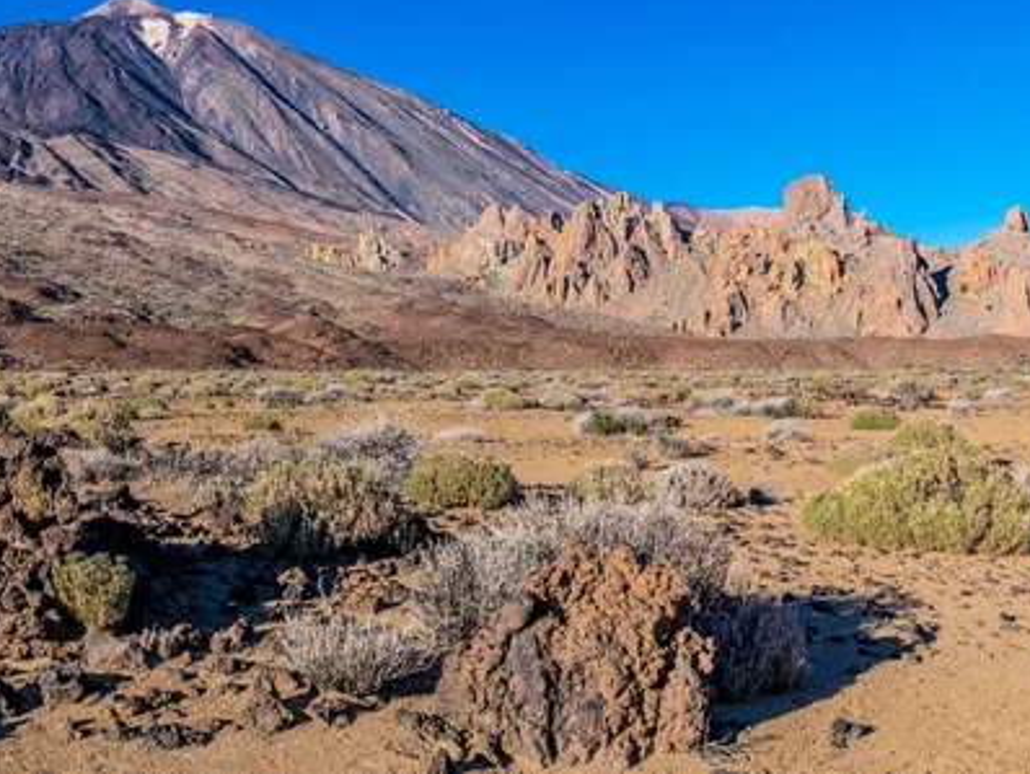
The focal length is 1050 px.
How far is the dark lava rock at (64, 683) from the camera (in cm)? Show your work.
Endpoints: (35, 683), (87, 683)
Actual span ~ 26.0 cm
Span in pixels = 87 - 35 = 52 px
Depth = focal length * actual span / span in pixels = 1050 * 26.0 / 52 = 525.0 cm
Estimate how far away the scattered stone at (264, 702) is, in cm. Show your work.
Endpoints: (267, 669), (267, 735)
Actual span ~ 32.2 cm
Span in pixels = 735 - 669 = 66 px
Depth = focal length * actual span / span in pixels = 1050 * 32.2 / 66 = 512.3 cm
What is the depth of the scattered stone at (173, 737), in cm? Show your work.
Endpoints: (141, 735), (214, 735)
Actual span ~ 34.0 cm
Span in pixels = 214 - 141 = 73 px
Depth = focal length * actual span / span in pixels = 1050 * 34.0 / 73 = 489.0 cm
